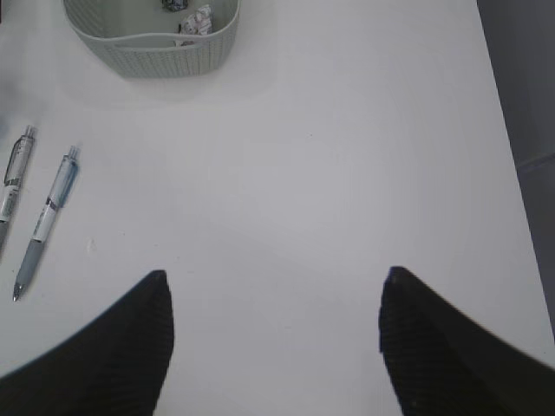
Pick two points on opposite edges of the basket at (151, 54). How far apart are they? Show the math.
True span: about 13.1 cm
Opposite edges: (81, 39), (234, 39)
Span in pixels = 234 - 81 = 153 px
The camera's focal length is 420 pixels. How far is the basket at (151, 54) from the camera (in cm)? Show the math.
Depth = focal length * true span / span in pixels = 420 * 13.1 / 153 = 36.0 cm
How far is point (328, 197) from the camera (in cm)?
44.5
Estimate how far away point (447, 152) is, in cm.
47.0
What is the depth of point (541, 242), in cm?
52.5
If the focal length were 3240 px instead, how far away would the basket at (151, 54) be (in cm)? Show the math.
Depth = focal length * true span / span in pixels = 3240 * 13.1 / 153 = 277.4 cm
